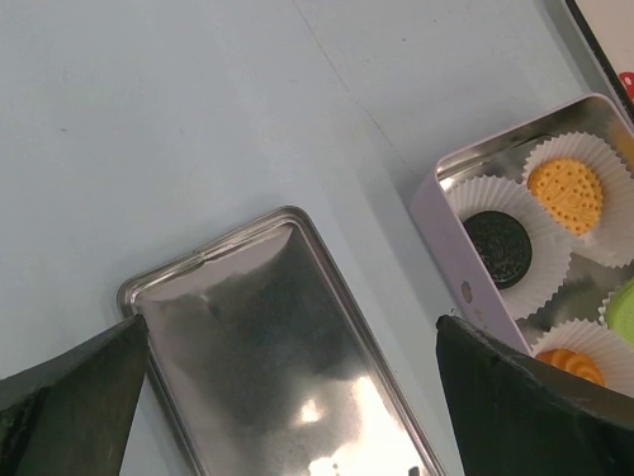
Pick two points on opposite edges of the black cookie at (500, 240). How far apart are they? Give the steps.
Actual size ≈ 4.4 cm
Edge pixels: (485, 211), (521, 278)
Apparent size = √((521 - 485)² + (278 - 211)²) = 76 px
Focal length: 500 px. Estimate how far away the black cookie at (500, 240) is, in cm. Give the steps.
Distance = focal length · actual size / apparent size = 500 · 4.4 / 76 = 28.9 cm
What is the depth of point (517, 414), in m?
0.095
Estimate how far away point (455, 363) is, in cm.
13.2
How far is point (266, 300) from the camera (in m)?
0.285
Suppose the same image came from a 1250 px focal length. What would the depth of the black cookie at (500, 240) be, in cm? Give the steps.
Distance = focal length · actual size / apparent size = 1250 · 4.4 / 76 = 72.4 cm
